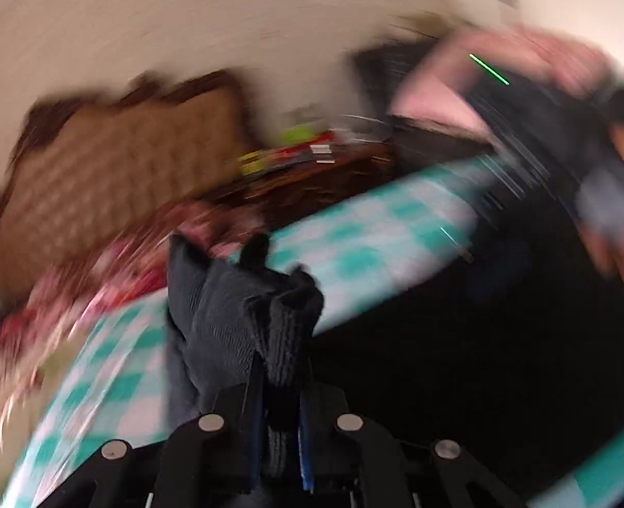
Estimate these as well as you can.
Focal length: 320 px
- Is it the case that the tufted brown headboard @ 120,162 lies farther from the camera than the green-and-white checked sheet @ 377,239? (Y/N)
- Y
- Looking at this photo, is the black pants @ 465,368 farther from the camera than the floral quilt @ 69,295? (Y/N)
- N
- Which of these is closer to the viewer: the surface at 136,118 or the surface at 475,309?
- The surface at 475,309, it seems.
- I want to know how far the surface at 48,327 is from the camera.
- It's 847 millimeters away.
